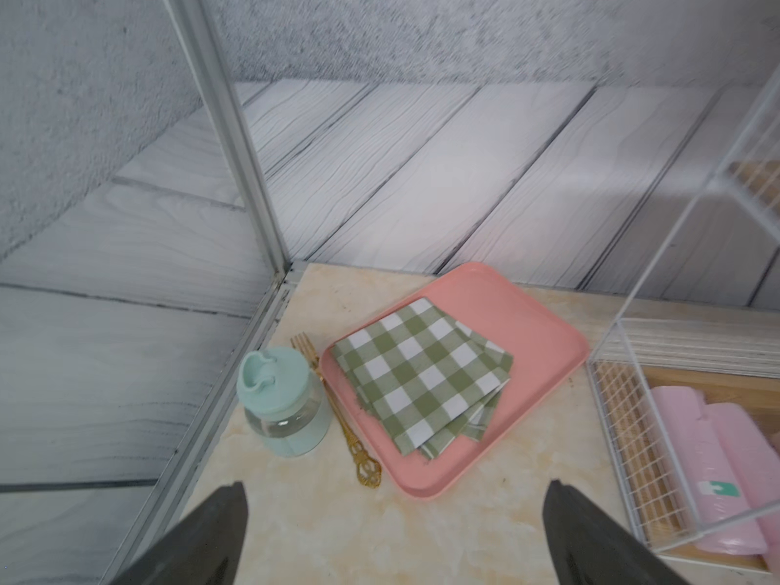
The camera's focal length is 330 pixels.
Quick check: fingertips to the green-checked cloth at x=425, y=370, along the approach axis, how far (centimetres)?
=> 26.3 centimetres
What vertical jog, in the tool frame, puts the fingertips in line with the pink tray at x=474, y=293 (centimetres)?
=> down 11.5 centimetres
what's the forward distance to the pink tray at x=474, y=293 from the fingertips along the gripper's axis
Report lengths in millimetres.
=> 389 millimetres
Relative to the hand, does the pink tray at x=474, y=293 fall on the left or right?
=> right
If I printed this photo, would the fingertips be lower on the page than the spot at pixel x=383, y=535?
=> no
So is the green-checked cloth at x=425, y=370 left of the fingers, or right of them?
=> right
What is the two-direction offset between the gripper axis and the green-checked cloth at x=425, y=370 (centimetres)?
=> right 4.8 centimetres / down 15.4 centimetres
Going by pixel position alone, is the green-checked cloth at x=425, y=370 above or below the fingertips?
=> above
